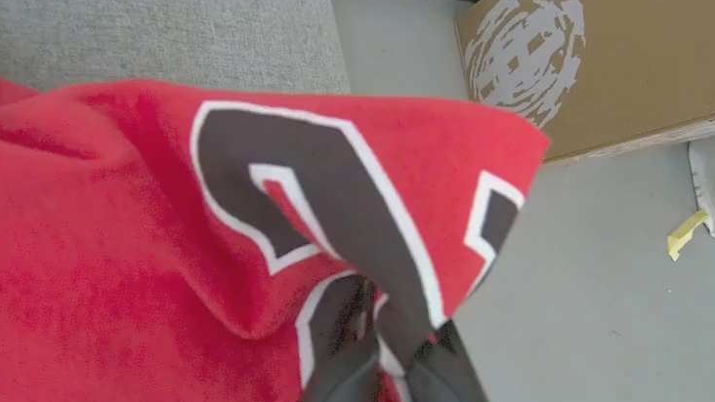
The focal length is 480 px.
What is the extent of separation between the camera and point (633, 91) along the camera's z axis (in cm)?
46.7

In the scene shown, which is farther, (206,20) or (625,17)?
(625,17)

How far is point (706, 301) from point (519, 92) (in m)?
0.606

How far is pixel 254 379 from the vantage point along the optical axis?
0.456 ft

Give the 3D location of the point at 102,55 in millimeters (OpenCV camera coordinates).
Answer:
(-78, -45, 154)

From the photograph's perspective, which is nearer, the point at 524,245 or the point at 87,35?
the point at 87,35

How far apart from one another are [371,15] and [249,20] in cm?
47.6

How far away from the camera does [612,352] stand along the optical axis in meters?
0.722

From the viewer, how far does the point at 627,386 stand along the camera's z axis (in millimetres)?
726

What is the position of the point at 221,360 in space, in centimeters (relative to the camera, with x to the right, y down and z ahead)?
(-3.8, 4.5, 13.8)

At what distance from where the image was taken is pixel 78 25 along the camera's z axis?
6.00 inches

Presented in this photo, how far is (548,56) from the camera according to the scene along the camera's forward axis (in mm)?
551

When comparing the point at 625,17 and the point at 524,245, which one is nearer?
the point at 625,17

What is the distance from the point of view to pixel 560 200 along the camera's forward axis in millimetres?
715

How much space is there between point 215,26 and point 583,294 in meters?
0.697

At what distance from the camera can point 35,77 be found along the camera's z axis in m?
0.144

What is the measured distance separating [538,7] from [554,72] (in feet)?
0.263

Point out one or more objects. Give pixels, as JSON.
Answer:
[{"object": "garment", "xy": [18, 279]}]
